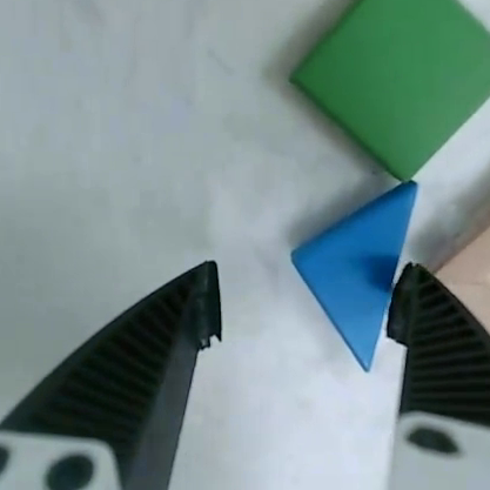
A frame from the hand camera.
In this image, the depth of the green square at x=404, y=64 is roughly 12 cm.
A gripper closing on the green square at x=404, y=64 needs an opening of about 4 cm.
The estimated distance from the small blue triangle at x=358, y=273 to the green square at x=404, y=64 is 5 cm.
